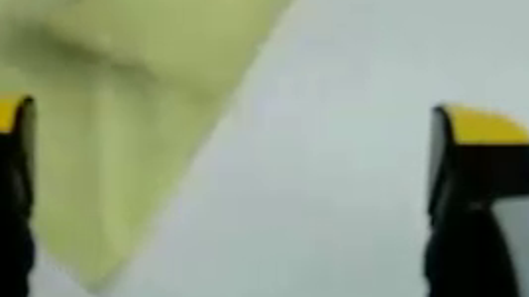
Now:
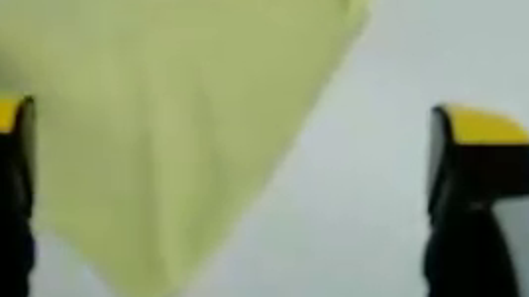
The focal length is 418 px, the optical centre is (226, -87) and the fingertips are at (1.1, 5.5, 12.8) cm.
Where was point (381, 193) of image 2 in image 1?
[320, 159]
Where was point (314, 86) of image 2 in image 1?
[245, 57]
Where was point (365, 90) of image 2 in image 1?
[295, 57]
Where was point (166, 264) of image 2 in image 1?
[111, 234]
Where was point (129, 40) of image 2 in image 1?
[76, 25]
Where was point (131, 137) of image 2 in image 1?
[77, 114]
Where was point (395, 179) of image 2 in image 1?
[332, 143]
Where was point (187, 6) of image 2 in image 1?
out of view
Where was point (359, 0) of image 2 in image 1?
out of view
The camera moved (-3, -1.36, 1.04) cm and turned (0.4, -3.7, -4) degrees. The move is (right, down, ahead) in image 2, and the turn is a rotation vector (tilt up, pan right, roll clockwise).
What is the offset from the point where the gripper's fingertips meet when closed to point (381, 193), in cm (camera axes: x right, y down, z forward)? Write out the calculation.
Same point in image 1: (320, 159)
Lens distortion: too large to triangulate
Estimated depth ≈ 15.2 cm
Right of the camera ≈ 7.2 cm
Down from the camera ≈ 13.0 cm
Offset = (right, down, depth) − fingertips = (7.2, 13.0, 15.2) − (1.1, 5.5, 12.8) = (6.1, 7.5, 2.4) cm
If I closed now, would that point be between the fingertips? no
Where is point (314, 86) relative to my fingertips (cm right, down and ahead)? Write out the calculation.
Same point in image 1: (245, 57)
Lens distortion: too large to triangulate
Estimated depth ≈ 21.8 cm
Right of the camera ≈ 4.9 cm
Down from the camera ≈ 9.8 cm
Offset = (right, down, depth) − fingertips = (4.9, 9.8, 21.8) − (1.1, 5.5, 12.8) = (3.8, 4.3, 9.0) cm
If I closed now, would that point be between the fingertips? no
